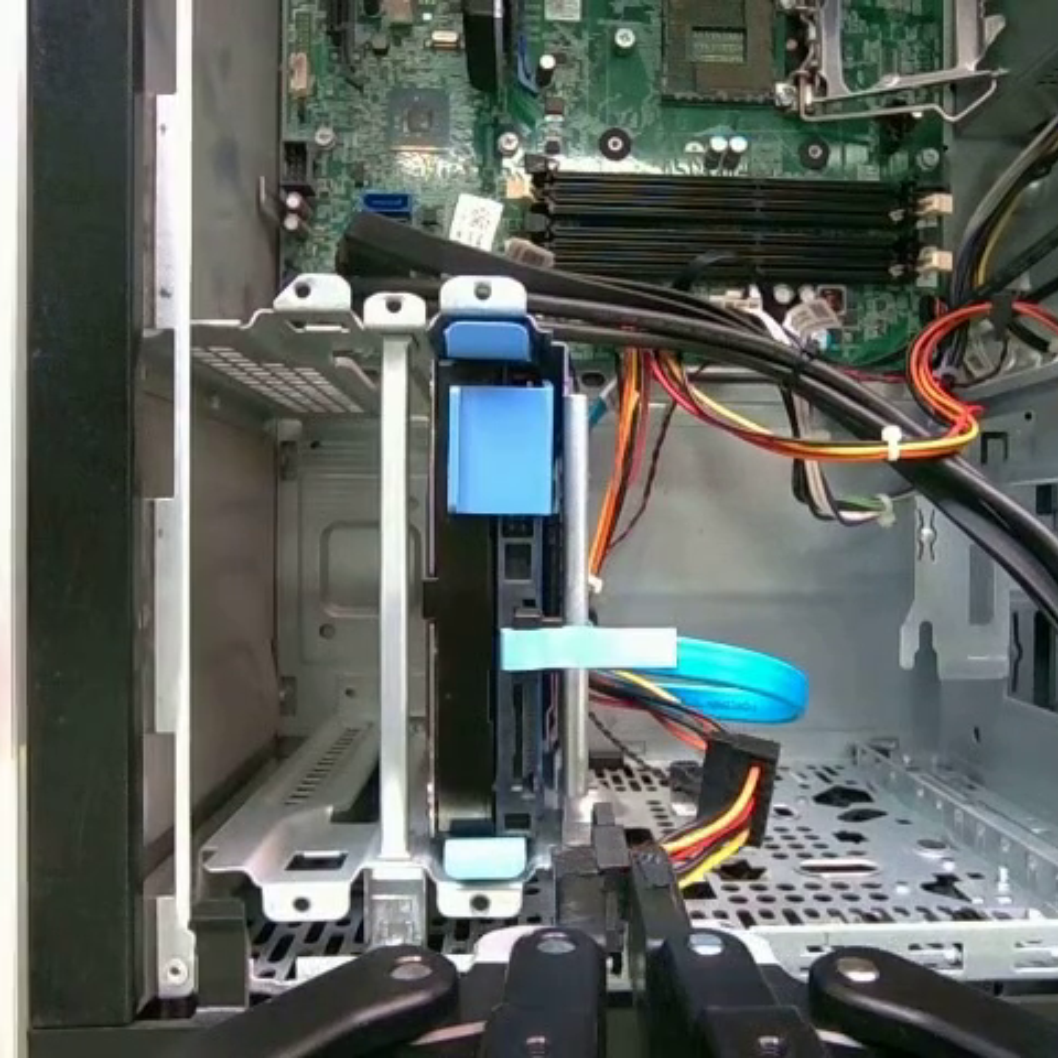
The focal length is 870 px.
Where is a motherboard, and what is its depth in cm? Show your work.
Pixel: (622, 137)
Edge pixels: (282, 158), (936, 188)
Size in the image = √((936 - 282)² + (188 - 158)²) = 655 px
Actual size ≈ 23.7 cm
Depth = focal length · actual size / size in the image = 870 · 23.7 / 655 = 31.5 cm
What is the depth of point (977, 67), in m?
0.302
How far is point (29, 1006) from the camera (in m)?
0.156
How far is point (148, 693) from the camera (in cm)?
16.2
